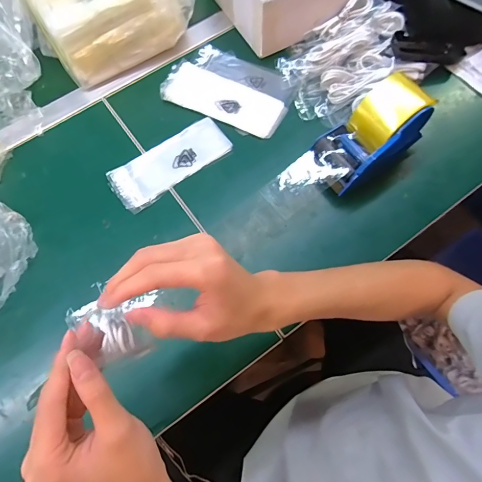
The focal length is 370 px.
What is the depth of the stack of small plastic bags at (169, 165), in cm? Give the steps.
Edge pixels: (116, 196), (221, 130)
True span ≈ 17.6 cm
Span in pixels = √((221 - 116)² + (196 - 130)²) = 124 px
Depth = focal length × true span / span in pixels = 370 × 17.6 / 124 = 52.5 cm
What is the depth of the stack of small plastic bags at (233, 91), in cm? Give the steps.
Edge pixels: (173, 67), (287, 112)
True span ≈ 18.8 cm
Span in pixels = √((287 - 173)² + (112 - 67)²) = 123 px
Depth = focal length × true span / span in pixels = 370 × 18.8 / 123 = 56.6 cm
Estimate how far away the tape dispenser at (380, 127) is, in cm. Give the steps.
Edge pixels: (328, 185), (428, 94)
True span ≈ 17.6 cm
Span in pixels = √((428 - 328)² + (185 - 94)²) = 135 px
Depth = focal length × true span / span in pixels = 370 × 17.6 / 135 = 48.2 cm
